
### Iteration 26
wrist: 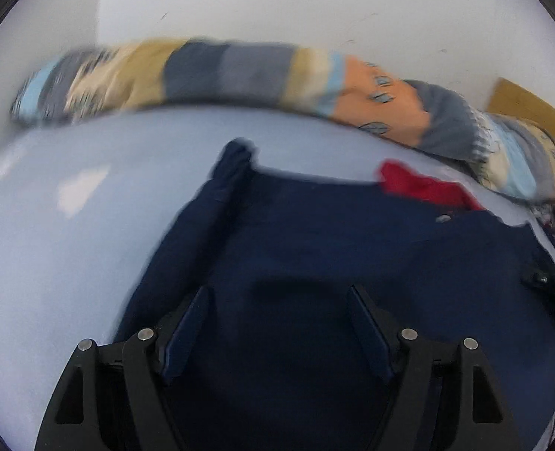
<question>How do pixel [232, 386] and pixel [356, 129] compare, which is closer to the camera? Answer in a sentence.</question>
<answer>The nearer one is pixel [232, 386].</answer>
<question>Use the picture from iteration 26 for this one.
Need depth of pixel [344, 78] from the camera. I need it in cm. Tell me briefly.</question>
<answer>Somewhere near 32.7 cm.</answer>

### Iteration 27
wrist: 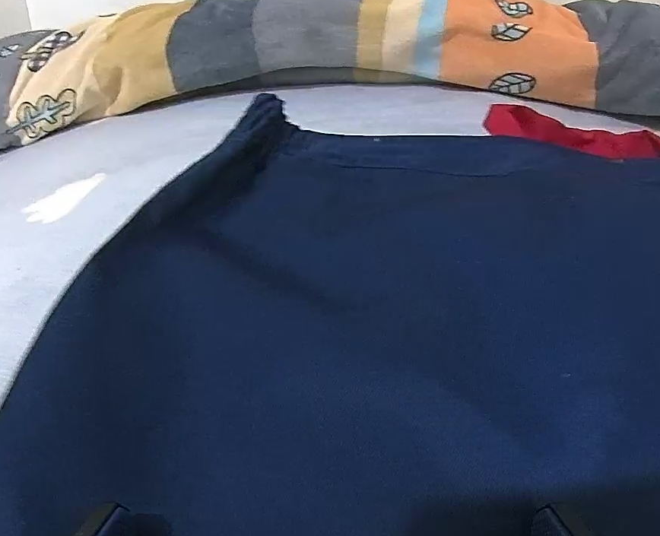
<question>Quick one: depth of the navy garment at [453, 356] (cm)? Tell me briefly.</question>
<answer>13.8 cm from the camera.</answer>
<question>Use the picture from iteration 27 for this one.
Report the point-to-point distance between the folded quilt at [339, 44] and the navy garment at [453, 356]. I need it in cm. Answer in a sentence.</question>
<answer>I get 44.9 cm.</answer>
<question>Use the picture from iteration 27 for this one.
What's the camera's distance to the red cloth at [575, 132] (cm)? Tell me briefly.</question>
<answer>33.8 cm, roughly.</answer>
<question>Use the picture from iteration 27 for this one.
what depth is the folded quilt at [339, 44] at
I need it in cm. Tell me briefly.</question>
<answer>48.8 cm from the camera.</answer>
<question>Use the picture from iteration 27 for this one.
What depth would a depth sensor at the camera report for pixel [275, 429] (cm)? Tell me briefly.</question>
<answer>12.4 cm, roughly.</answer>
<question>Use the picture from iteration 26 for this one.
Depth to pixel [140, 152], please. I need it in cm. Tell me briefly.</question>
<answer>About 24.9 cm from the camera.</answer>
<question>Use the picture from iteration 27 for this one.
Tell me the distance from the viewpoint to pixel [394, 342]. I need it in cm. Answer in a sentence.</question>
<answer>The camera is 14.6 cm from pixel [394, 342].</answer>
